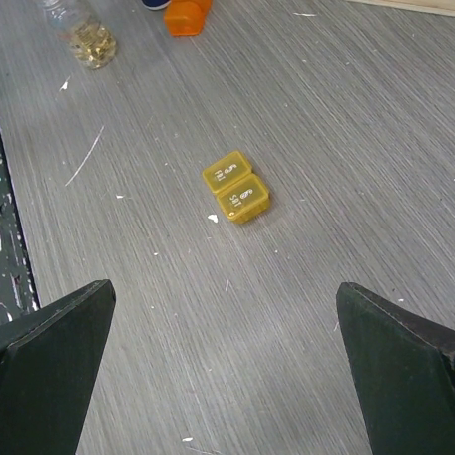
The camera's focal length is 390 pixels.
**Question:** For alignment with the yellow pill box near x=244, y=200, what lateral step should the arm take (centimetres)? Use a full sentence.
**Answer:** Laterally, the yellow pill box near x=244, y=200 lies away from the gripper tips by 1.5 cm to the right.

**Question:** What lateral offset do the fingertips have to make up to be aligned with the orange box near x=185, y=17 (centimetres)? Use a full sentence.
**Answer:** The side offset from the fingertips to the orange box near x=185, y=17 works out to 4.6 cm to the left.

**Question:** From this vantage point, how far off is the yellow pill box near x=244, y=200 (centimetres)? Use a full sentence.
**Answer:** Seen from the camera, the yellow pill box near x=244, y=200 lies at a depth of 32.7 cm.

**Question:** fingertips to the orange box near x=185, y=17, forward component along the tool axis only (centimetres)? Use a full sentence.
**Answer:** The axial distance from the jaws to the orange box near x=185, y=17 is 38.1 cm.

